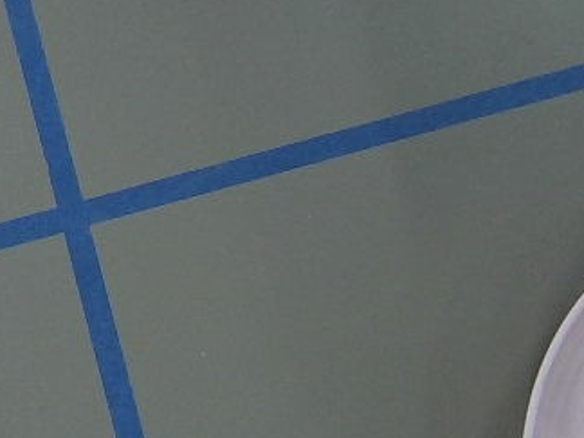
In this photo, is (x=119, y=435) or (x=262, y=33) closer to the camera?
(x=119, y=435)

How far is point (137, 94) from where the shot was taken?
1.095 ft

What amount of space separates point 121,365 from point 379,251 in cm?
10.9

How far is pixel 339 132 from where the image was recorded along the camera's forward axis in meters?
0.335

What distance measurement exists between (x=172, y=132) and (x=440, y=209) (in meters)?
0.111

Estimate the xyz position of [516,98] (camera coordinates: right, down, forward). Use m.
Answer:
(0.091, -0.049, 0.339)

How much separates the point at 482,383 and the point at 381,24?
0.488ft

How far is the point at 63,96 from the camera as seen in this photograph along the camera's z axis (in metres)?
0.333

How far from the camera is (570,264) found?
13.02 inches

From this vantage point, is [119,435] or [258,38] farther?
[258,38]

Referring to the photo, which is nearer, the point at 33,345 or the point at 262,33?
the point at 33,345

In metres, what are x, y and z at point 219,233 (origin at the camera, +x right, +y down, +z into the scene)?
(-0.029, 0.006, 0.327)

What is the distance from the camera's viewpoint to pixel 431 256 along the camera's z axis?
1.078ft

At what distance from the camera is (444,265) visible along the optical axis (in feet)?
1.077

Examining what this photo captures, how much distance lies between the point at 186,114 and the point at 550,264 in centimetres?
15.6

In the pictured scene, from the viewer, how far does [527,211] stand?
33.3 centimetres

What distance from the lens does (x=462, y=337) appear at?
32.5 centimetres

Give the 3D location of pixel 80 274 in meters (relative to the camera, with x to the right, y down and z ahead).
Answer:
(-0.082, 0.022, 0.323)

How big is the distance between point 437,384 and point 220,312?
0.088 m

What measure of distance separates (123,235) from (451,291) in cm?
13.0

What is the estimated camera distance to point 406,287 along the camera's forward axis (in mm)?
327
